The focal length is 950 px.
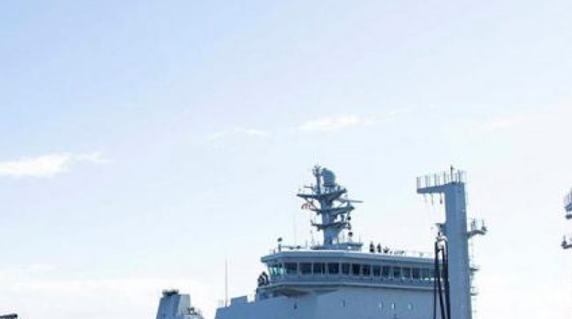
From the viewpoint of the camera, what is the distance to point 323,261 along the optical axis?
3571 centimetres

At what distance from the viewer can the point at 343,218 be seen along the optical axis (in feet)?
136

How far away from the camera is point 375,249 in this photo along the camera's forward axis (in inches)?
1502

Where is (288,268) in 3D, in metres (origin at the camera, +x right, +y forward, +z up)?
(0.07, 35.95, -4.13)

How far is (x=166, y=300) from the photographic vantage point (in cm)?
4335

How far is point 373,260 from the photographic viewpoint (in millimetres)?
36836

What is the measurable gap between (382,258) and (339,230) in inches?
180

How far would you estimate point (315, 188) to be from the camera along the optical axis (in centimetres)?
4224

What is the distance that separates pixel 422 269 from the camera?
3770cm

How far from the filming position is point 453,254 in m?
26.5

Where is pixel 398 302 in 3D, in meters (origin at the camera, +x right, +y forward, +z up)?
(4.18, 35.54, -5.31)

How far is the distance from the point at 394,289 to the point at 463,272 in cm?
984

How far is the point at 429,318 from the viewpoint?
119 feet

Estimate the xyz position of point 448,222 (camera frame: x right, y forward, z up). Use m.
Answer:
(4.56, 27.02, -1.77)

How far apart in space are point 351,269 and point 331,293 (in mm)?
2685
